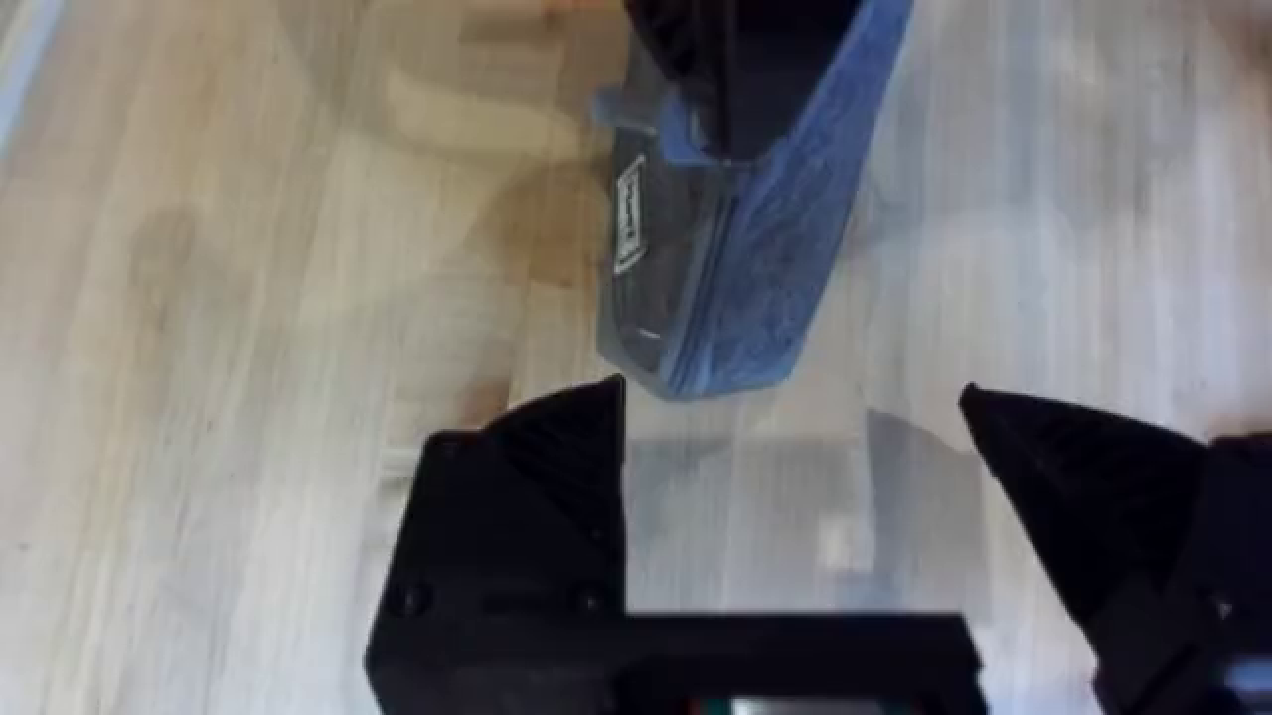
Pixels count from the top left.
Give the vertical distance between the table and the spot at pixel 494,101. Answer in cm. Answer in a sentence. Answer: Its height is 0.0 centimetres.
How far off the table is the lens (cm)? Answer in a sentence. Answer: It's 28.9 centimetres up.
